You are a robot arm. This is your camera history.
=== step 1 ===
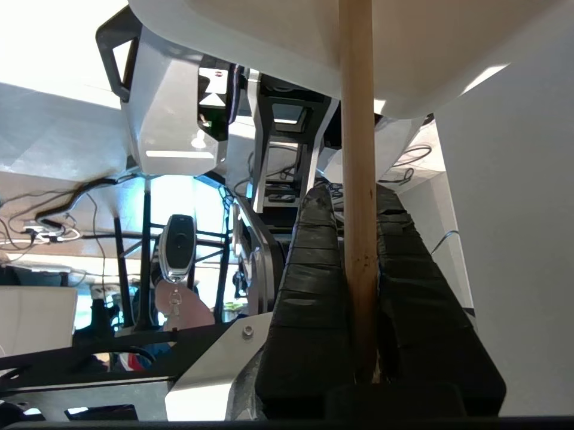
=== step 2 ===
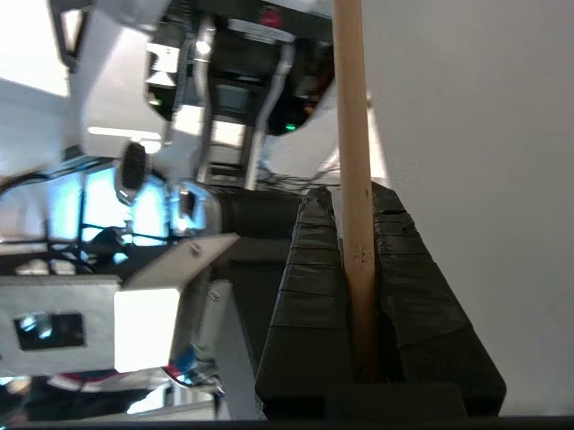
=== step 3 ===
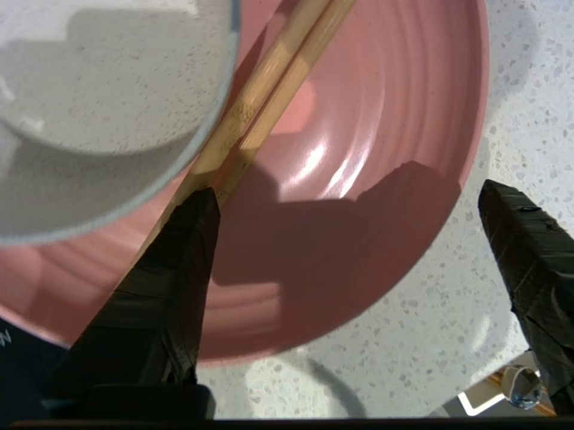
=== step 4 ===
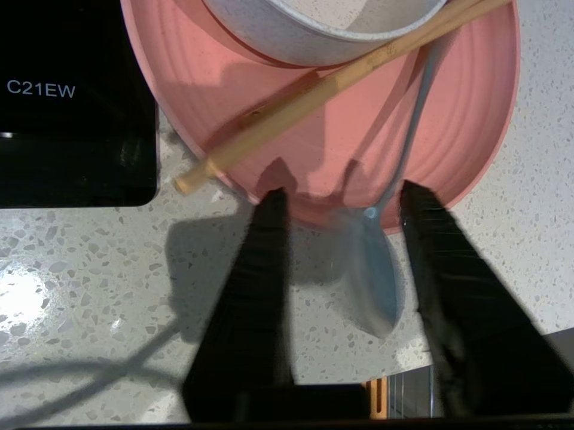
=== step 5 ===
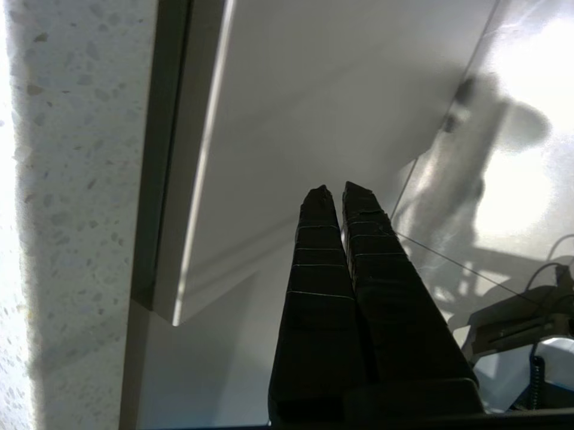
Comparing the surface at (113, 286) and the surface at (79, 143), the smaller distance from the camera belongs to the surface at (79, 143).
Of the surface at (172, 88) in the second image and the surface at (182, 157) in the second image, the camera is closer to the surface at (172, 88) in the second image.
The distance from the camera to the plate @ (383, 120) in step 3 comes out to 6 inches.
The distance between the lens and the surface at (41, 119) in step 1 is 43 inches.
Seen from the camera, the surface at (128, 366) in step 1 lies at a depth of 14 inches.
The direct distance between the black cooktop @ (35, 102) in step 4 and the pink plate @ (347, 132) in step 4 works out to 5 inches.
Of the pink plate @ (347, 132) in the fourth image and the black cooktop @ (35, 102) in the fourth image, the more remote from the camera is the pink plate.
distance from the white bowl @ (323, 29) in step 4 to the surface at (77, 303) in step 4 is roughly 6 inches
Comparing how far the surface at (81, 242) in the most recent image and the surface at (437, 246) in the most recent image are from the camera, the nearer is the surface at (81, 242) in the most recent image.
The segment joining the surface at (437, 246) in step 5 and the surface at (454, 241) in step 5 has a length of 2 inches.
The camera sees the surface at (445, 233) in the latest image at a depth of 36 inches.
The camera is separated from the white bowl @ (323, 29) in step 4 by 6 inches.
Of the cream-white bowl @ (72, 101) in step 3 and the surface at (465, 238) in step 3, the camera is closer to the cream-white bowl @ (72, 101) in step 3.
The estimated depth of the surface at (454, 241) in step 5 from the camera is 35 inches.
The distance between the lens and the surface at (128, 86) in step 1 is 25 inches.
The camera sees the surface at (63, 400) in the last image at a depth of 7 inches.
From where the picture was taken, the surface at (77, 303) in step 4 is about 7 inches away.
